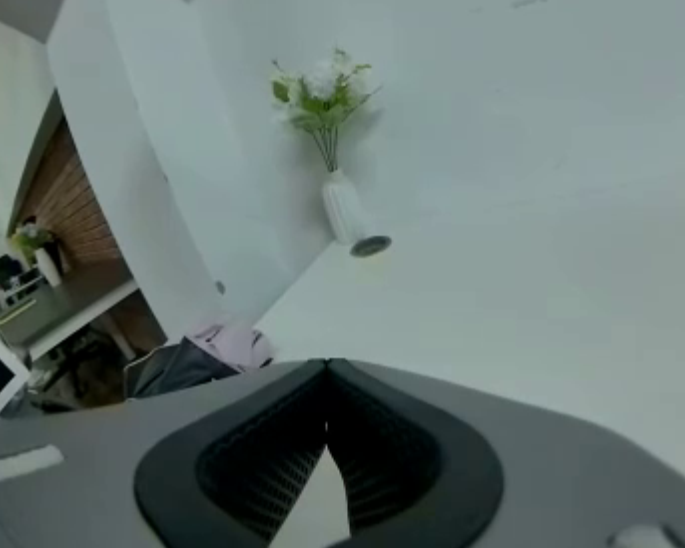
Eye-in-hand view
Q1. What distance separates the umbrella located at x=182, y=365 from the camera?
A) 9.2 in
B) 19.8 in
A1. A

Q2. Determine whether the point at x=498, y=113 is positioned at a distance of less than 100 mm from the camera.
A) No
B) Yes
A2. A

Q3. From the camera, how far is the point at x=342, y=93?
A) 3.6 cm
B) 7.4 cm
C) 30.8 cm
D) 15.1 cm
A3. C

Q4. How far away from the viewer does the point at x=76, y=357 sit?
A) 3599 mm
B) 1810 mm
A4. B

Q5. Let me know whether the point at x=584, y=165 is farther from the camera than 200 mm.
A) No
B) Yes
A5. B

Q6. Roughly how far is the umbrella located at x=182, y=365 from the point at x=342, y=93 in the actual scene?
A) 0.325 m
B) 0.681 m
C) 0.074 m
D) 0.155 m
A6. A

